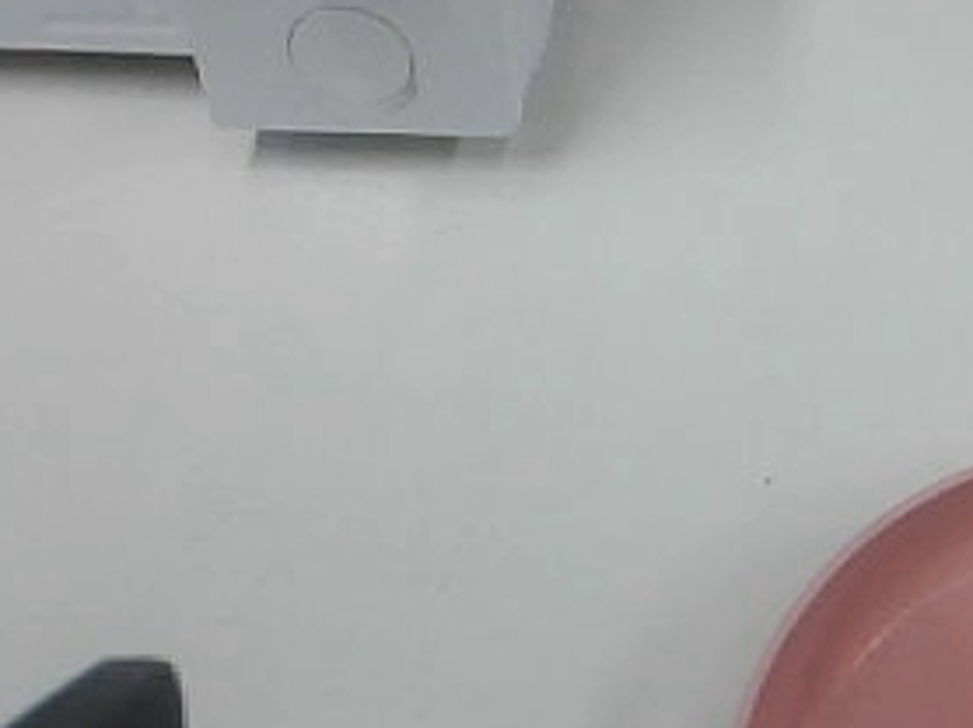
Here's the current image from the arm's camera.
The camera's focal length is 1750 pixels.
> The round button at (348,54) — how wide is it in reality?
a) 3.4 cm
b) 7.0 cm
a)
